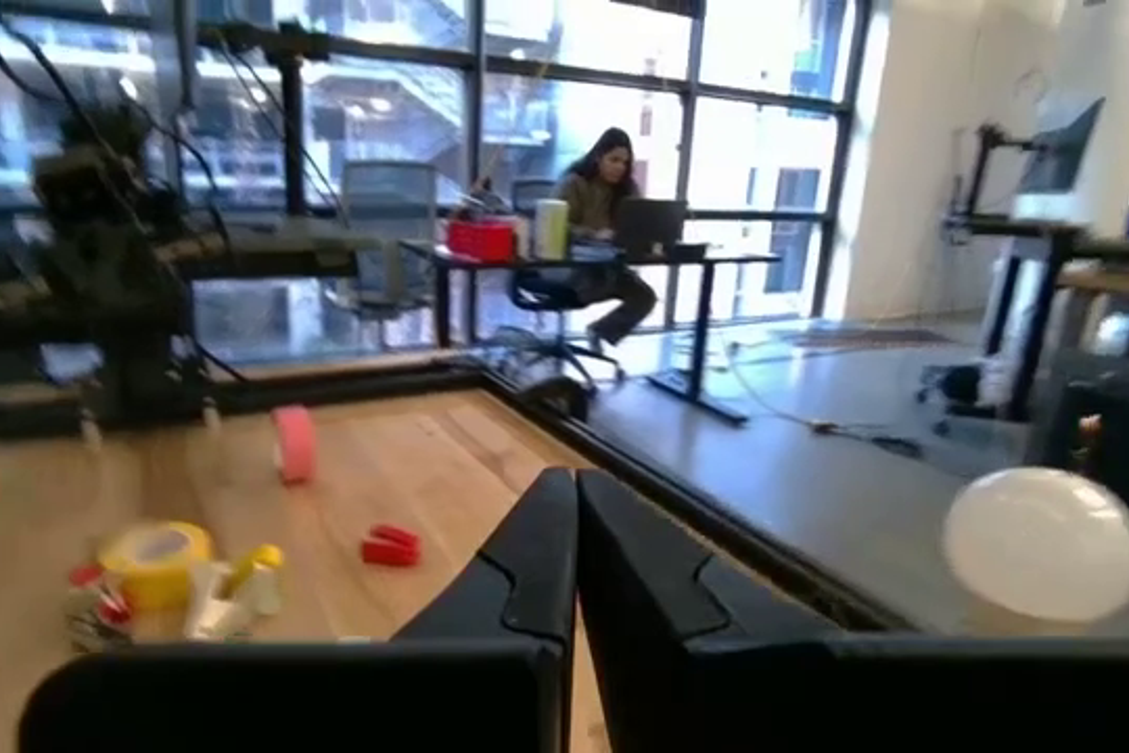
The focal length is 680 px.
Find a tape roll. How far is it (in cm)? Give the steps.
Position in the image: (153, 555)
Opposite edges: (101, 566), (191, 566)
Size in pixels = 191 - 101 = 90 px
Real size ≈ 5.1 cm
Distance from the camera = focal length × real size / size in pixels = 680 × 5.1 / 90 = 38.5 cm
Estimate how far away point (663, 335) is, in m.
4.213
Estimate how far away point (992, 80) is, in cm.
488.6
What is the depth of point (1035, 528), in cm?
25.0
